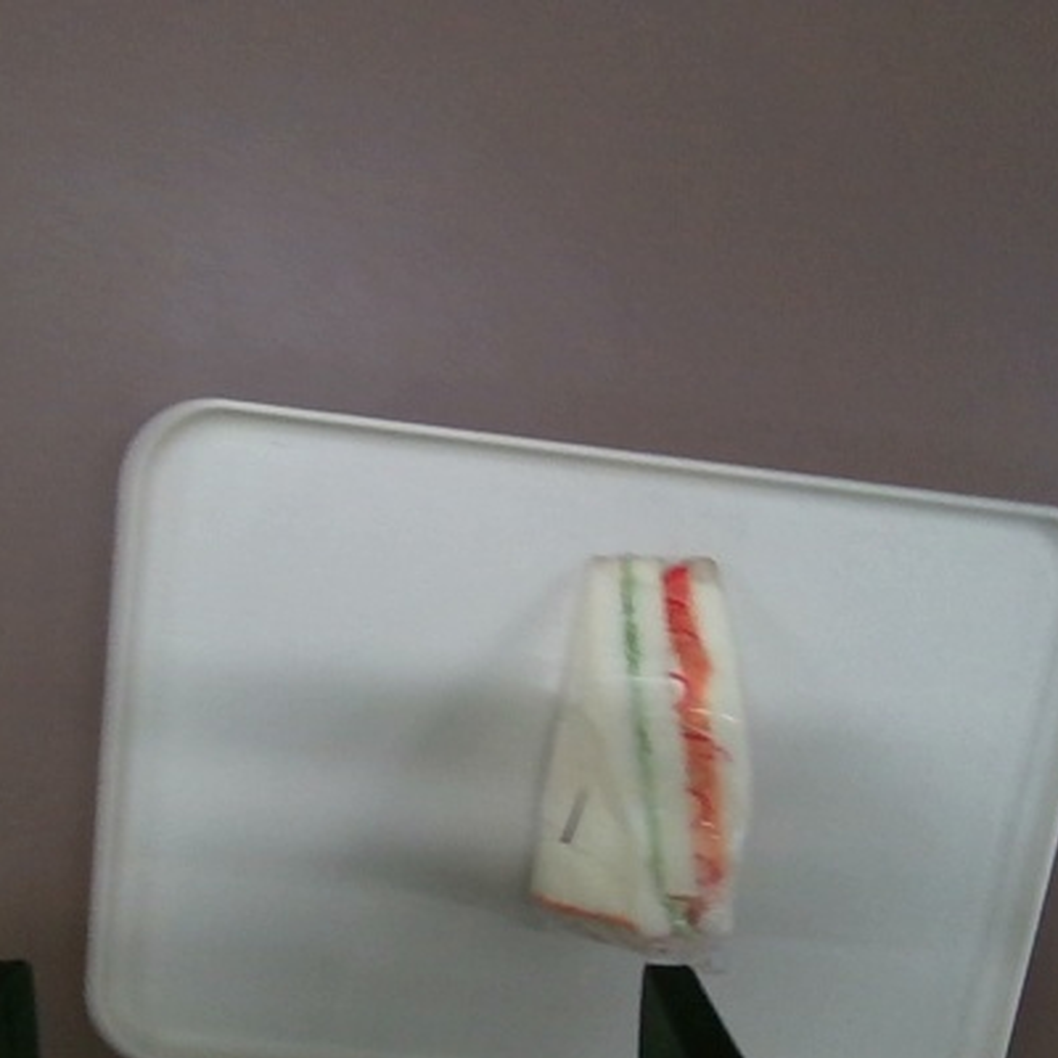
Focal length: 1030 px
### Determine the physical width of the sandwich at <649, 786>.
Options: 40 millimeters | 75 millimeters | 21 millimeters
75 millimeters

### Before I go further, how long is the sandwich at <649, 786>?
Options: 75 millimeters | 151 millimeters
151 millimeters

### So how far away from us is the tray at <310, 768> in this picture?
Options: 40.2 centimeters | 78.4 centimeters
40.2 centimeters

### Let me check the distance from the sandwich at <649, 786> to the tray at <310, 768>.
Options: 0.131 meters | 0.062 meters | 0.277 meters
0.131 meters

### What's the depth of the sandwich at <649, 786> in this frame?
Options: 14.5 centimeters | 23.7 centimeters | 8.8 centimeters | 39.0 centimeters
39.0 centimeters

